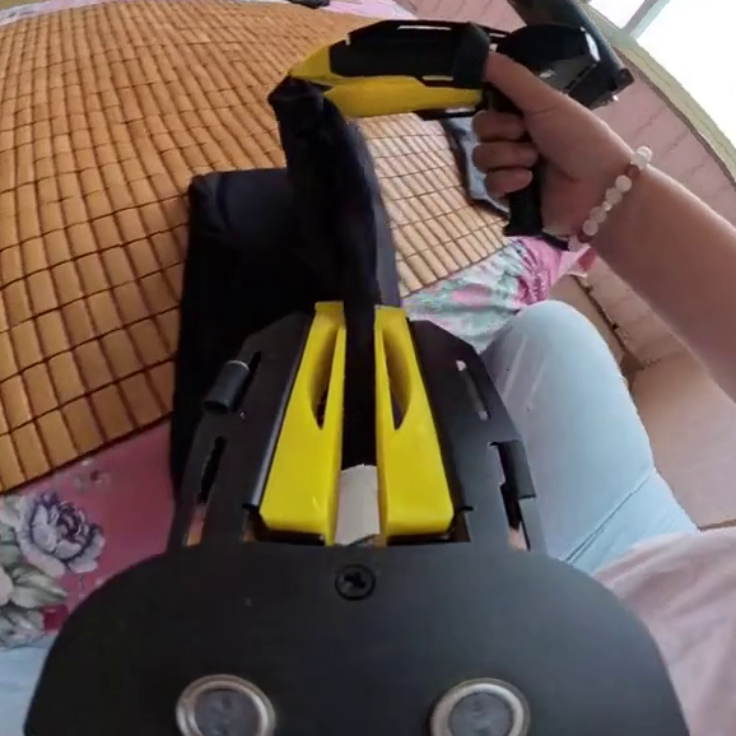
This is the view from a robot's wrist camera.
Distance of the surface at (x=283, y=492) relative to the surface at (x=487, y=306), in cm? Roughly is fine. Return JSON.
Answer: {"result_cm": 51}
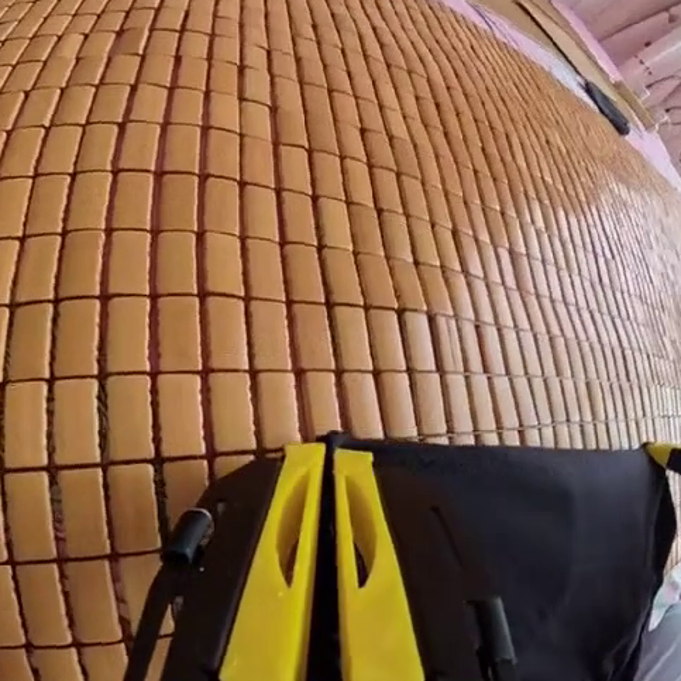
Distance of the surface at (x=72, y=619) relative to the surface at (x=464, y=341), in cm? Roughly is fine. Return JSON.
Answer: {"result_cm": 33}
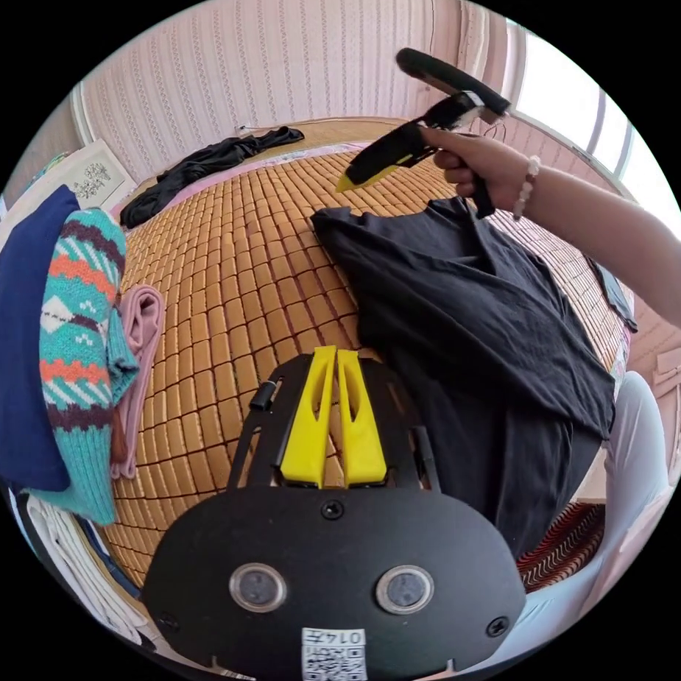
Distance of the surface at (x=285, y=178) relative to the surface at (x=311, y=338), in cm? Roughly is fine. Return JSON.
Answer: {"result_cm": 52}
